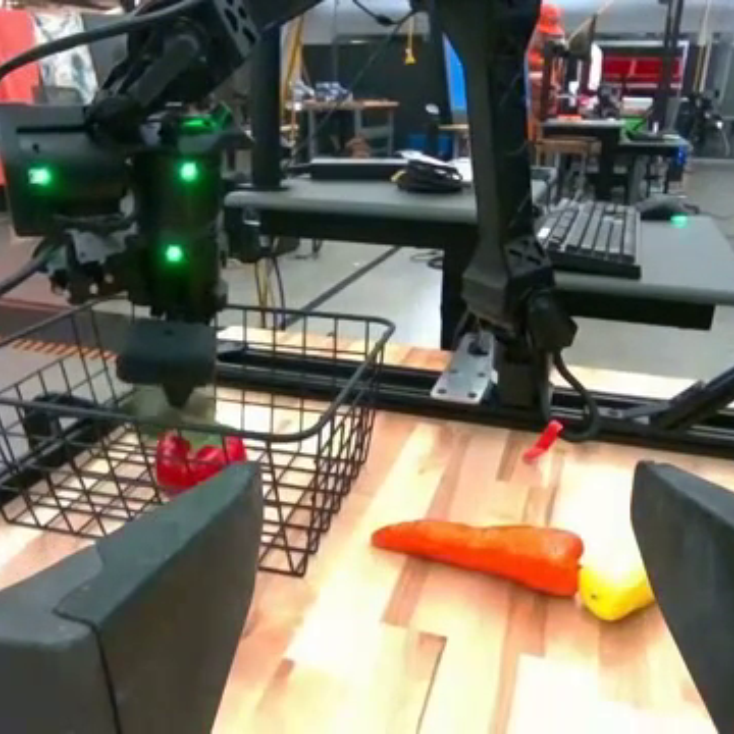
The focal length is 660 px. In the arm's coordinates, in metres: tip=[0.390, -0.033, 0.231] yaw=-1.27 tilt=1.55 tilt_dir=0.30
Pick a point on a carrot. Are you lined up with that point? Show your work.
Carrot: at (529, 553)
Going straight down, the gripper lands: below the picture
Error right in the picture: about 0.087 m
Error up in the picture: about 0.260 m
Picture right, in the arm's axes = (cos(yaw), sin(yaw)) = (cos(-1.27), sin(-1.27)) = (0.296, -0.955)
Picture up, in the arm's axes = (-sin(yaw), cos(yaw)) = (0.955, 0.296)
Move = error right * picture right + error up * picture up = 0.087 * (0.296, -0.955) + 0.260 * (0.955, 0.296) = (0.274, -0.006) m
Goal = tip + move = (0.390, -0.033) + (0.274, -0.006) = (0.664, -0.039) m
Distance to move = sqrt(0.274^2 + (-0.006)^2) = 0.274 m
Lined up (within 0.02 m)? 0.274 >= 0.02, so no
